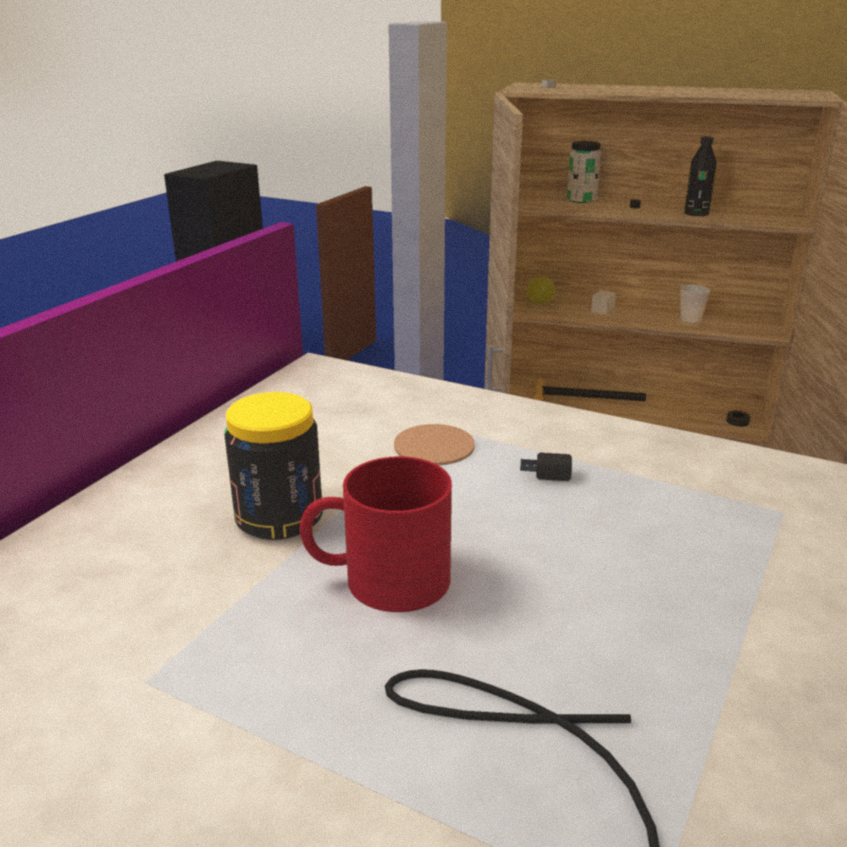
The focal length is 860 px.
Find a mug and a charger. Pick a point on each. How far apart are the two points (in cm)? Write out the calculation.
Mug: at (391, 542), depth ≈ 66.0 cm
Charger: at (550, 466), depth ≈ 86.1 cm
Offset in the image plane ≈ 15.9 cm
Depth offset = 86.1 - 66.0 = 20.1 cm
Straight-line distance = √(offset in the image plane² + depth offset²) = √(15.9² + 20.1²) = 25.6 cm
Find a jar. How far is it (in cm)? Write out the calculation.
Location: (272, 463)
Edges: (268, 392), (278, 539)
Size in the image = √((278 - 268)² + (539 - 392)²) = 147 px
Physical size ≈ 13.4 cm
Depth = focal length × physical size / size in the image = 860 × 13.4 / 147 = 78.4 cm
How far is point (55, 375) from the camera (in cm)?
82.1
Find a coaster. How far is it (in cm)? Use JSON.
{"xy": [434, 443], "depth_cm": 93.6}
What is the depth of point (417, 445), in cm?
93.3
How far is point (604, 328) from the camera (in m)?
2.27
